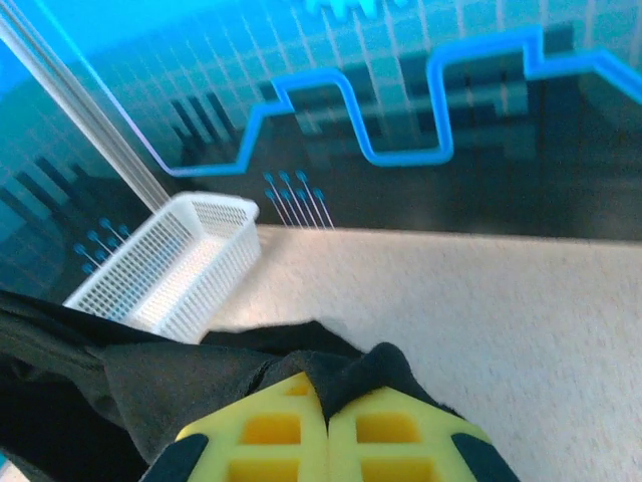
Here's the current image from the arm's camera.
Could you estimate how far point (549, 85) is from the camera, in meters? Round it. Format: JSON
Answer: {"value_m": 0.41}
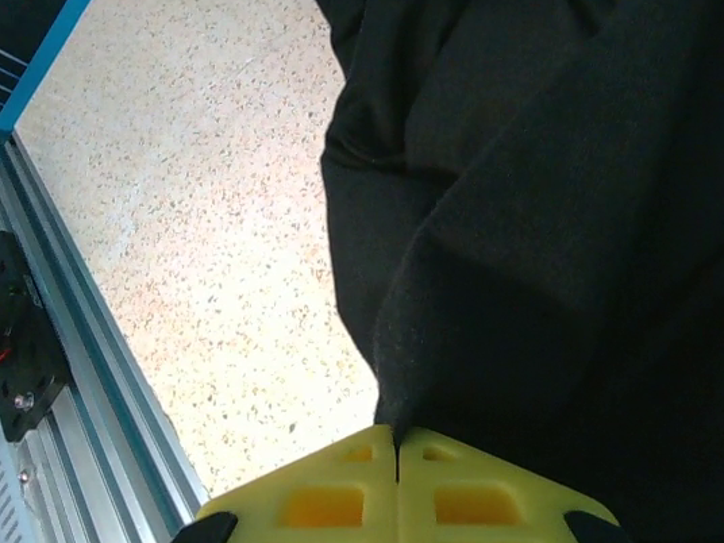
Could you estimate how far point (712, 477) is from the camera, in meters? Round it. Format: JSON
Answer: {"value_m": 0.13}
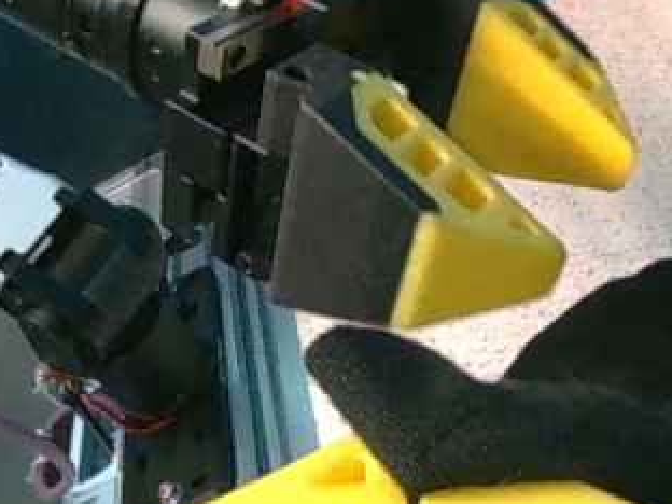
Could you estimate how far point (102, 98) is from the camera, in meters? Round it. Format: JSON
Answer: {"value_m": 0.77}
